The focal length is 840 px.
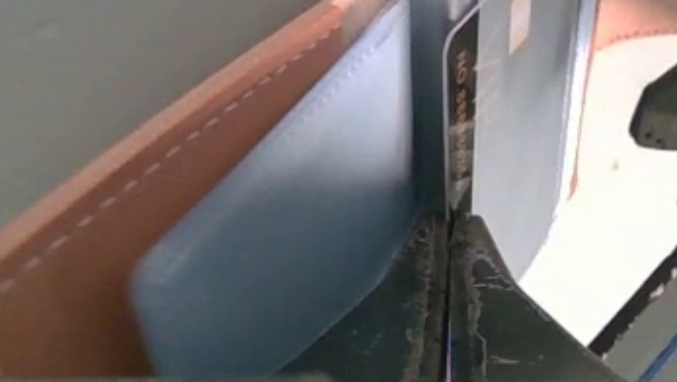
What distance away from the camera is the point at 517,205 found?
170 mm

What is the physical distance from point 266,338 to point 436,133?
4.0 centimetres

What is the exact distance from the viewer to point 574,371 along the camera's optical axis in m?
0.080

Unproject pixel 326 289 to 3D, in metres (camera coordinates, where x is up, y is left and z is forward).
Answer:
(-0.015, 0.001, 0.132)

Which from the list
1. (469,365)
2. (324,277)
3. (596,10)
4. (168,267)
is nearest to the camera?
(469,365)

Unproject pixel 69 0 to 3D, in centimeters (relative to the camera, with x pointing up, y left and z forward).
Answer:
(2.4, 3.3, 10.9)

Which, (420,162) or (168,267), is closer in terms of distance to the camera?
(168,267)

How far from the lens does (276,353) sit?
131mm

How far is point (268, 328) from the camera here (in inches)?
5.02

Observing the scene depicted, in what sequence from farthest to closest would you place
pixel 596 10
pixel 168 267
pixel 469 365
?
pixel 596 10
pixel 168 267
pixel 469 365

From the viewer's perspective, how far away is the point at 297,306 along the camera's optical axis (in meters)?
0.129

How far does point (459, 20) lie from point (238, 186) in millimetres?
41

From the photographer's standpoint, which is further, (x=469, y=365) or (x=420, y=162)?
(x=420, y=162)

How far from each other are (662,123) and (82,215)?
0.401 ft

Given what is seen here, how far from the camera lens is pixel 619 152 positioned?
25.4cm

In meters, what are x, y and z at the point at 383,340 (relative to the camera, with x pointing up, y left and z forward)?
(-0.015, -0.005, 0.089)

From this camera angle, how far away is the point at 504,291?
103 millimetres

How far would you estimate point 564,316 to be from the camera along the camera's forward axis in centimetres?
28.2

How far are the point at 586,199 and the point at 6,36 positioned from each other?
0.614 feet

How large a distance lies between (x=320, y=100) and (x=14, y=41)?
37 mm

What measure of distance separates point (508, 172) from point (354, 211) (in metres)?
0.043

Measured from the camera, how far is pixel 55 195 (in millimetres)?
116
